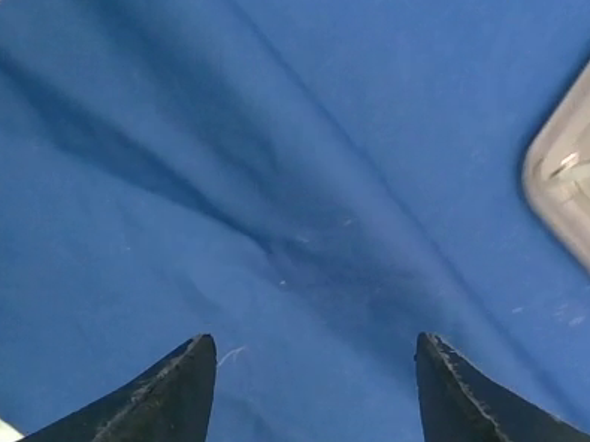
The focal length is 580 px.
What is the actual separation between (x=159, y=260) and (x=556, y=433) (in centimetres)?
26.8

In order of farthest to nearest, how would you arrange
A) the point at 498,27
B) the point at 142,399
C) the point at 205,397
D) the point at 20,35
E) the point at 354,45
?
the point at 498,27 → the point at 354,45 → the point at 20,35 → the point at 205,397 → the point at 142,399

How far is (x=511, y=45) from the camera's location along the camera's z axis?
0.377 metres

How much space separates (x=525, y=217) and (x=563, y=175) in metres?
0.043

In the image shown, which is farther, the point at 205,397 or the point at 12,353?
the point at 12,353

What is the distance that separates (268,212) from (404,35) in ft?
0.448

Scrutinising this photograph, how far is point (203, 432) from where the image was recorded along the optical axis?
13.6 cm

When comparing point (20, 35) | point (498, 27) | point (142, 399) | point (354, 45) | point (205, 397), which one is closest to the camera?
point (142, 399)

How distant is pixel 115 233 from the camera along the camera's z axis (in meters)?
0.317

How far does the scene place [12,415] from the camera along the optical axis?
30.6 centimetres

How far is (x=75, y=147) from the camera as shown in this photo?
1.009 ft

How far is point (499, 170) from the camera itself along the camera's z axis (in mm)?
379

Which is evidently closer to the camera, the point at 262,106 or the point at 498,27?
the point at 262,106

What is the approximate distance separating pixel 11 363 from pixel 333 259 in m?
0.180

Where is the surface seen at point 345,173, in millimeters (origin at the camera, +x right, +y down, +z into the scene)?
(30, -27, 341)

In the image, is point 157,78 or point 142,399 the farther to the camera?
point 157,78

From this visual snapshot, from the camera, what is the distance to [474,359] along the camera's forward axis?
0.372 m

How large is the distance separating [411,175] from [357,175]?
1.59 inches

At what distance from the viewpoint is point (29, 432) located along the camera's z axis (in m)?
0.309

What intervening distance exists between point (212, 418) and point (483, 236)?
20.6 cm

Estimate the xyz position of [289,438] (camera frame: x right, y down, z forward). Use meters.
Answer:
(-0.003, 0.132, 0.350)

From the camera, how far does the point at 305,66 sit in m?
0.338

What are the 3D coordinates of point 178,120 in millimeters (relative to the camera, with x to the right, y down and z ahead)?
(-61, -53, 318)
